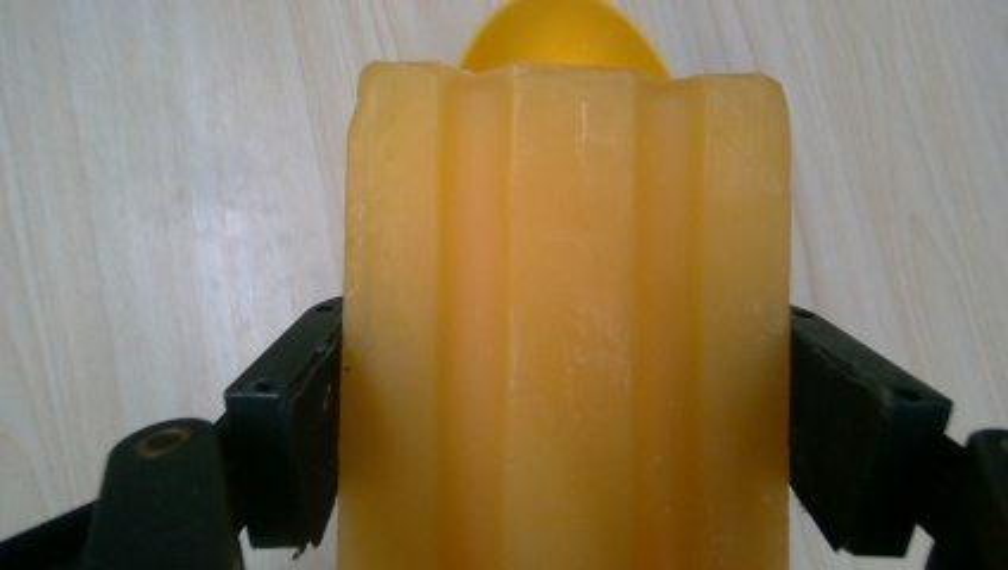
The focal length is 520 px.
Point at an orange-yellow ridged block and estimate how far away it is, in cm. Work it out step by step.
Location: (564, 409)
Edges: (345, 317), (788, 317)
Span in pixels = 788 - 345 = 443 px
True span ≈ 6.4 cm
Depth = focal length * true span / span in pixels = 520 * 6.4 / 443 = 7.5 cm
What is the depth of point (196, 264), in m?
0.189
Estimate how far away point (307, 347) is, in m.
0.073
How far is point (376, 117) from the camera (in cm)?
7.4
